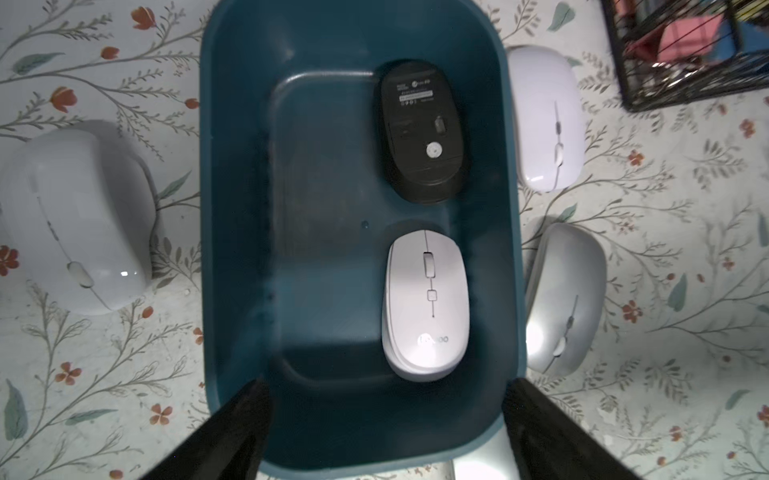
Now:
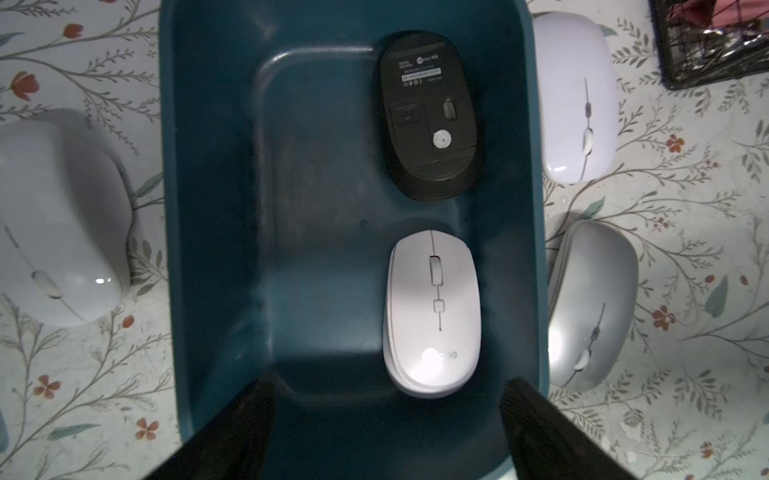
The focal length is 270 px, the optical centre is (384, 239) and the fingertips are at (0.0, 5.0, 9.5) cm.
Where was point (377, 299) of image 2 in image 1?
[376, 291]
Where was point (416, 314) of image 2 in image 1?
[412, 303]
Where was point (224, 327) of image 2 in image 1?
[242, 316]
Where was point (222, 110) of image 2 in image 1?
[244, 122]
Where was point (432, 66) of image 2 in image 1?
[425, 89]
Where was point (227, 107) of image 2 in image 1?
[248, 120]
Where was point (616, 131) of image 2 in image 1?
[584, 147]
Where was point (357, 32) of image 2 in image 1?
[361, 59]
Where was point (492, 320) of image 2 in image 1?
[478, 309]
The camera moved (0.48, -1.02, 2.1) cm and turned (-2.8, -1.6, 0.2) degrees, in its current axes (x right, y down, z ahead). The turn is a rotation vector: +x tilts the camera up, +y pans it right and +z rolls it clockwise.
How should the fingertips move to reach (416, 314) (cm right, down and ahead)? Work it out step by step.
In image 1: (412, 303)
Lens distortion: small
Without the rotation = (412, 303) rotated by (2.8, 1.6, -0.2) degrees = (420, 289)
Shift in y = 289 - 314 = -25 px
Pixels from centre = 289 - 239 = 50 px
Depth = (focal length × move down - pixels from centre × move ahead) / shift = (270 × (-1.02) - 50 × 2.1) / (-25) = (-275.4 - 105) / (-25) = -380.4 / (-25) = 15.2 cm
Right of the camera ≈ 1.8 cm
Down from the camera ≈ 3.9 cm
Offset = (right, down, depth) - fingertips = (1.8, 3.9, 15.2) - (0.0, 5.0, 9.5) = (1.8, -1.1, 5.7) cm
Between the fingers? no
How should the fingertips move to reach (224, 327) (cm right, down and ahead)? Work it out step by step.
In image 1: (242, 316)
Lens distortion: small
Without the rotation = (242, 316) rotated by (2.8, 1.6, -0.2) degrees = (253, 301)
Shift in x = 253 - 224 = 29 px
Pixels from centre = 253 - 384 = -131 px
Depth = (focal length × move right - pixels from centre × move ahead) / shift = (270 × 0.48 - (-131) × 2.1) / 29 = (129.6 - (-275.1)) / 29 = 404.7 / 29 = 14.0 cm
Right of the camera ≈ -8.3 cm
Down from the camera ≈ 4.3 cm
Offset = (right, down, depth) - fingertips = (-8.3, 4.3, 14.0) - (0.0, 5.0, 9.5) = (-8.3, -0.7, 4.5) cm
Between the fingers? no
